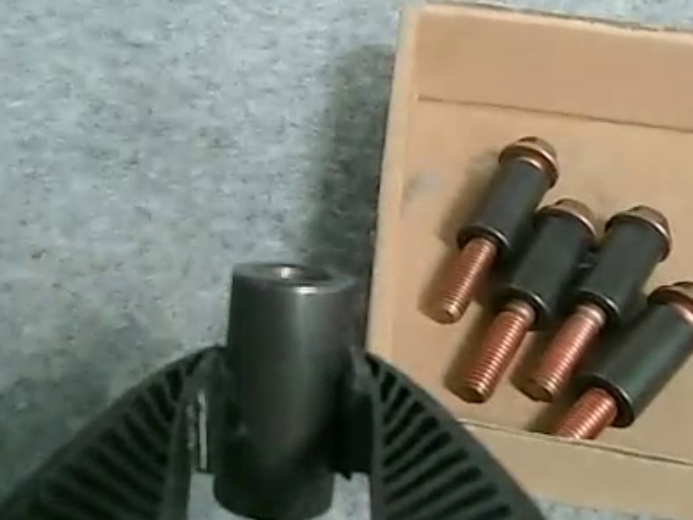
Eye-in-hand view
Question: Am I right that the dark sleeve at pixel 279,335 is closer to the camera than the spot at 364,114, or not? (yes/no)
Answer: Yes

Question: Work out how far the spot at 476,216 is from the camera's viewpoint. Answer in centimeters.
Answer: 24.9 centimeters

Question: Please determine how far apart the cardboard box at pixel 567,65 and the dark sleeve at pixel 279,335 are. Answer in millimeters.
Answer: 204 millimeters

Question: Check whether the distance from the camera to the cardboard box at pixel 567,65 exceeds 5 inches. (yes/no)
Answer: Yes

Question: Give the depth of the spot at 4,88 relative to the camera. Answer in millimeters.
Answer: 289 millimeters

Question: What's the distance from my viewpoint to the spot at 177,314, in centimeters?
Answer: 23.4 centimeters

